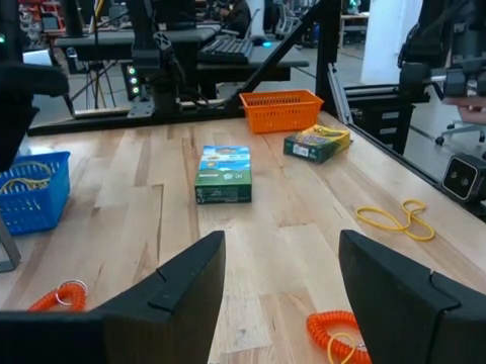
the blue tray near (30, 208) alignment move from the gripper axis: Left: 25.7 centimetres; down: 9.1 centimetres.
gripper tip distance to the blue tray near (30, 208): 35.6 centimetres.
